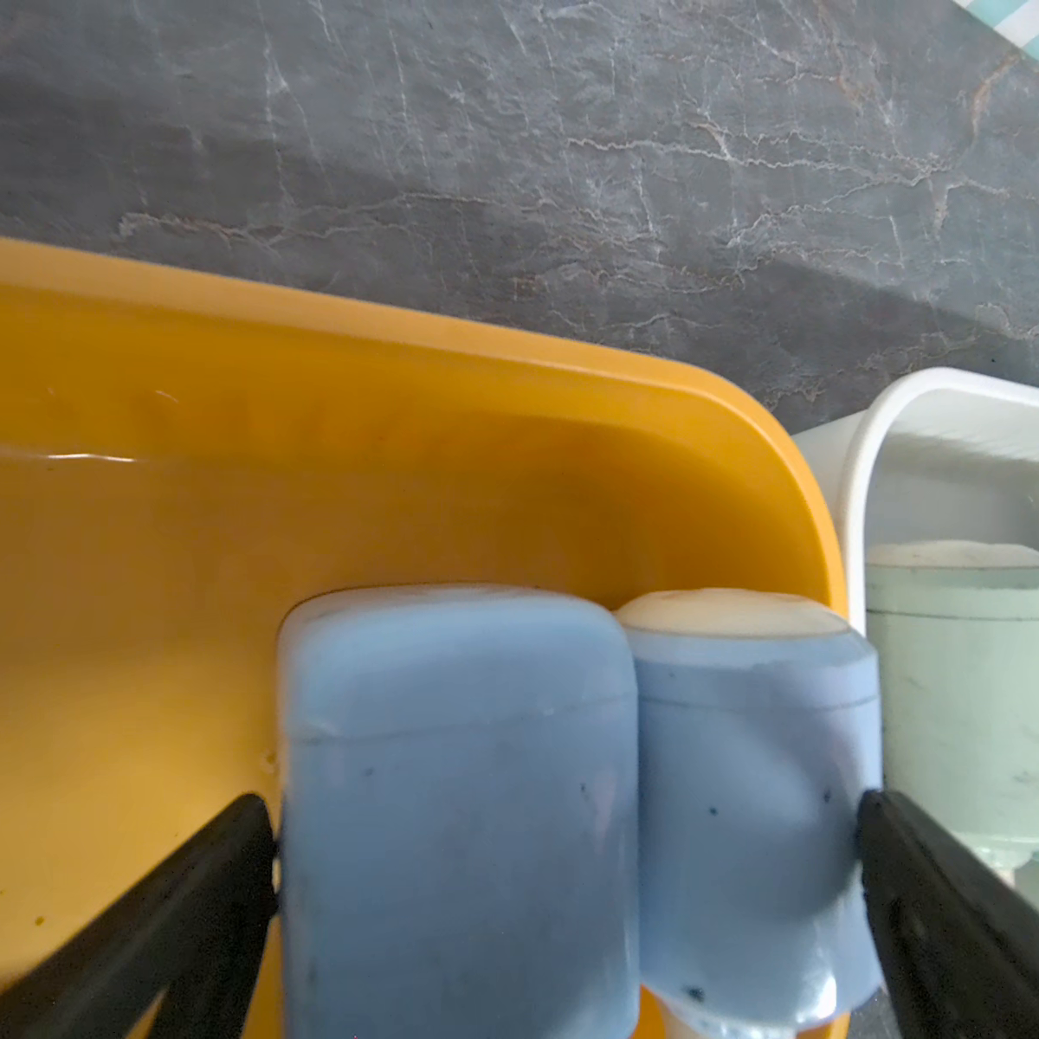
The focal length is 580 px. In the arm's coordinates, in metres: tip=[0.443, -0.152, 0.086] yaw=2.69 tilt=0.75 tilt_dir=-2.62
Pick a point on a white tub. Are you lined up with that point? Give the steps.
White tub: at (970, 456)
Where the gripper would land, going straight down: (558, 832)
Gap right in the image ≈ 0.221 m
Gap up in the image ≈ 0.087 m
Image right, in the arm's axes = (cos(yaw), sin(yaw)) = (cos(2.69), sin(2.69)) = (-0.900, 0.436)
Image up, in the arm's axes = (-sin(yaw), cos(yaw)) = (-0.436, -0.900)
Move = gap right × image right + gap up × image up = 0.221 × (-0.900, 0.436) + 0.087 × (-0.436, -0.900) = (-0.237, 0.018) m
Target = tip + move = (0.443, -0.152) + (-0.237, 0.018) = (0.206, -0.134) m
Distance to move = √((-0.237)² + 0.018²) = 0.238 m
Lined up (within 0.02 m)? 0.238 ≥ 0.02, so no
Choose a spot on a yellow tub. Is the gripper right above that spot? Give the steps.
Yellow tub: at (58, 460)
Where the gripper would land, going straight down: (558, 832)
Gap right in the image ≈ -0.085 m
Gap up in the image ≈ 0.063 m
Image right, in the arm's axes = (cos(yaw), sin(yaw)) = (cos(2.69), sin(2.69)) = (-0.900, 0.436)
Image up, in the arm's axes = (-sin(yaw), cos(yaw)) = (-0.436, -0.900)
Move = gap right × image right + gap up × image up = -0.085 × (-0.900, 0.436) + 0.063 × (-0.436, -0.900) = (0.049, -0.094) m
Target = tip + move = (0.443, -0.152) + (0.049, -0.094) = (0.492, -0.246) m
Distance to move = √(0.049² + (-0.094)²) = 0.106 m
Lined up (within 0.02 m)? 0.106 ≥ 0.02, so no
